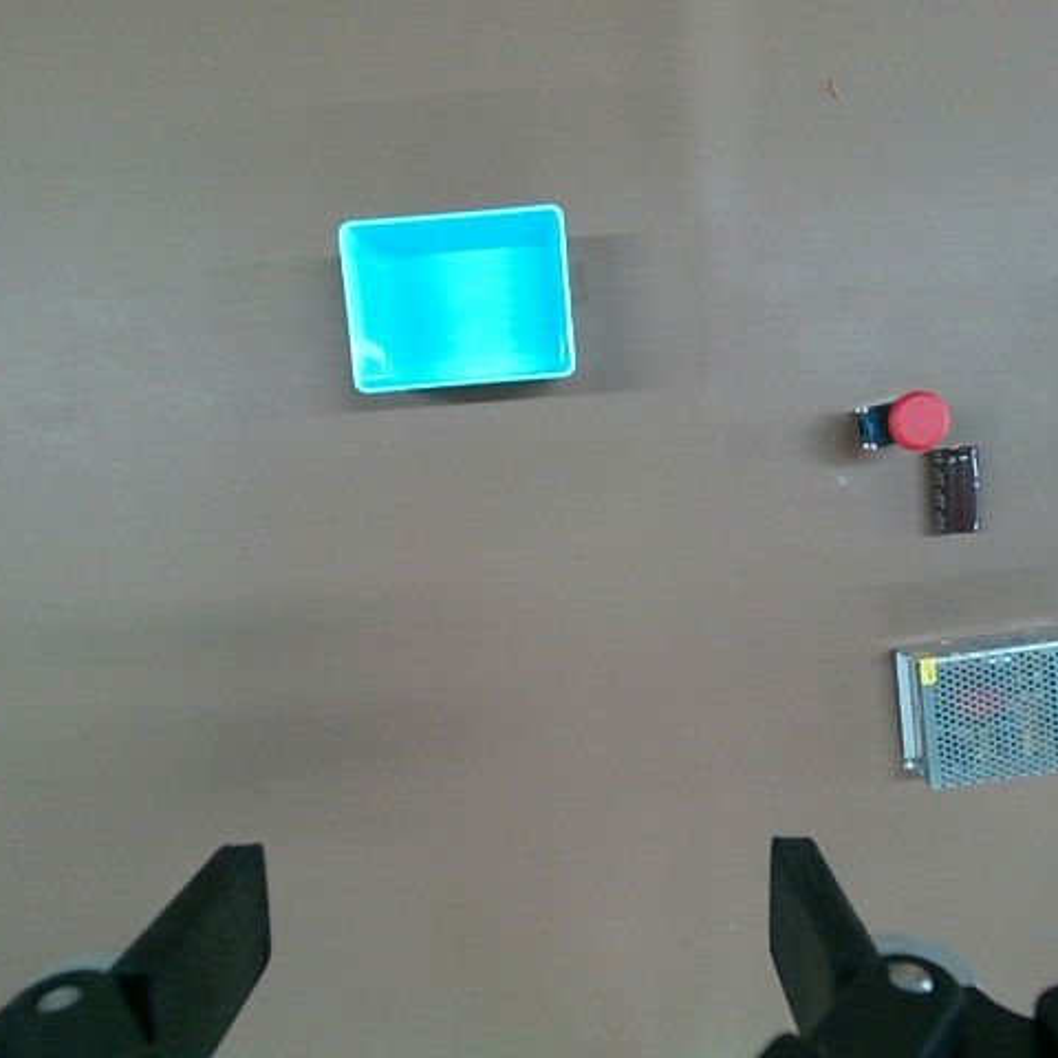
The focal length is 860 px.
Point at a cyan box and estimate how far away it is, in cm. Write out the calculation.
Position in the image: (457, 296)
Edge pixels: (450, 212), (464, 385)
Size in the image = sqrt((464 - 450)^2 + (385 - 212)^2) = 174 px
Physical size ≈ 12.4 cm
Distance = focal length * physical size / size in the image = 860 * 12.4 / 174 = 61.3 cm
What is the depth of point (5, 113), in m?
0.597
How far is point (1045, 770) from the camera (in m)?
0.630
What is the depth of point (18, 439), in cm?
62.4
